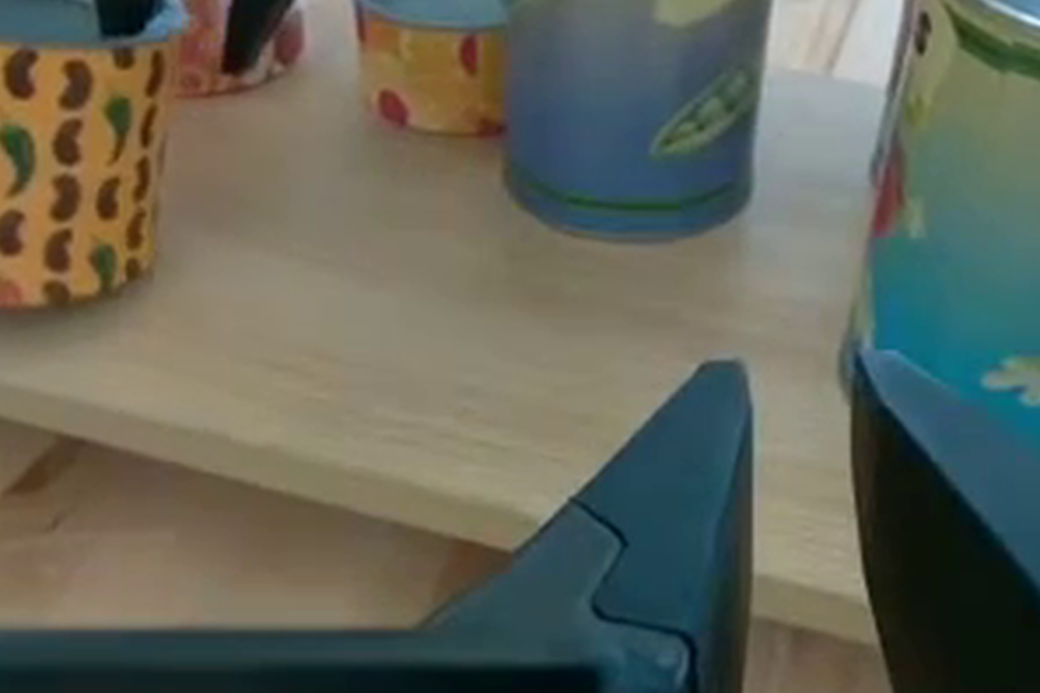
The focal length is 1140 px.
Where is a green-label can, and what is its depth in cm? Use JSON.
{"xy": [632, 8], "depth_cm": 25.3}
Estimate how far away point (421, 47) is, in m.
0.304
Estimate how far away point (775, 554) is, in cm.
20.5
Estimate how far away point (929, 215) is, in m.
0.202
